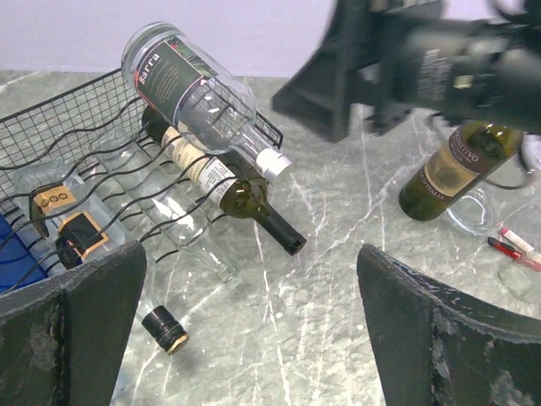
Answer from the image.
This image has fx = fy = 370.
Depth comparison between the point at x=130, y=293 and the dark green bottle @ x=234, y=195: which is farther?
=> dark green bottle @ x=234, y=195
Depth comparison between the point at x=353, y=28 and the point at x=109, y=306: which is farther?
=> point at x=353, y=28
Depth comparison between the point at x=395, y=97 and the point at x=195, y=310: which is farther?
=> point at x=195, y=310
